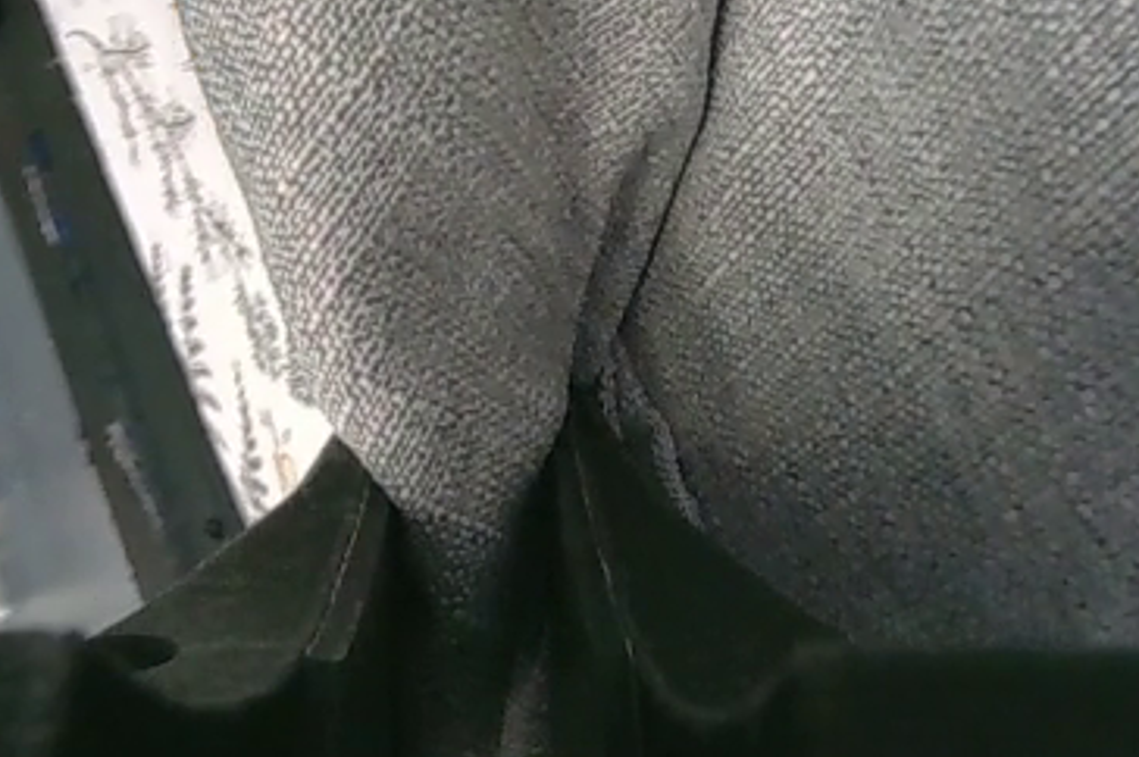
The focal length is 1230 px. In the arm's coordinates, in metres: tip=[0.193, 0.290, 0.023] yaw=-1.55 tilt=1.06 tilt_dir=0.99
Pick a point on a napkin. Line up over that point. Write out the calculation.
Napkin: pixel (483, 514)
Going straight down, the gripper lands at: (574, 391)
Gap right in the image ~ 0.034 m (measured parallel to the ground, though from here the point appears left of the landing spot)
Gap up in the image ~ 0.012 m (measured parallel to the ground, though from here the point appears below the landing spot)
Image right, in the arm's axes = (cos(yaw), sin(yaw)) = (cos(-1.55), sin(-1.55)) = (0.021, -1.000)
Image up, in the arm's axes = (-sin(yaw), cos(yaw)) = (1.000, 0.021)
Move = gap right * image right + gap up * image up = 0.034 * (0.021, -1.000) + 0.012 * (1.000, 0.021) = (0.013, -0.034) m
New position = tip + move = (0.193, 0.290) + (0.013, -0.034) = (0.206, 0.256) m
Length of the move = sqrt(0.013**2 + (-0.034)**2) = 0.036 m
Lined up before the move (within 0.02 m)? 0.036 >= 0.02, so no
